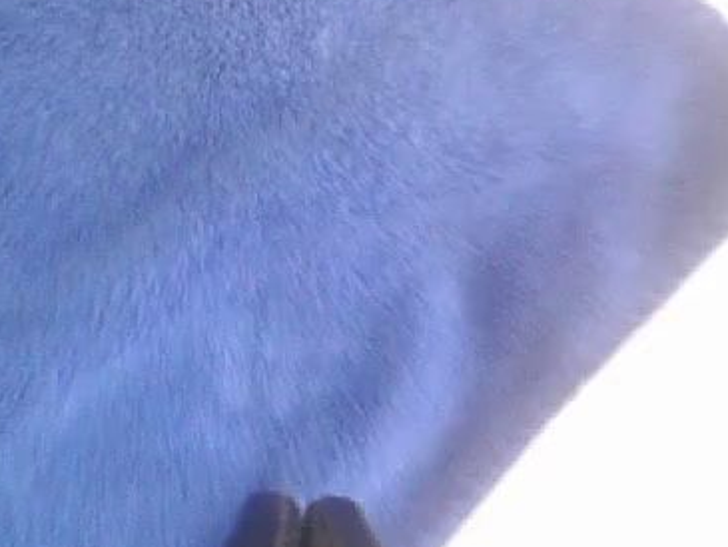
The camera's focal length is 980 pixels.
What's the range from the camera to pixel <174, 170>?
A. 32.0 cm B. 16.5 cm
B. 16.5 cm
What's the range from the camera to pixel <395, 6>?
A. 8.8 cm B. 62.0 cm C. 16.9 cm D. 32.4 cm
C. 16.9 cm
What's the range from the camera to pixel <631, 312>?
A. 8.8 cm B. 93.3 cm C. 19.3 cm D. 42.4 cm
C. 19.3 cm
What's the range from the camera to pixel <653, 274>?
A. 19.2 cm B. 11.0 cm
A. 19.2 cm
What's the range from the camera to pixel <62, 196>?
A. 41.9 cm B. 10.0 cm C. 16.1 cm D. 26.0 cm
C. 16.1 cm
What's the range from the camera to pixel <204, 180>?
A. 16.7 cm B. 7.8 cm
A. 16.7 cm
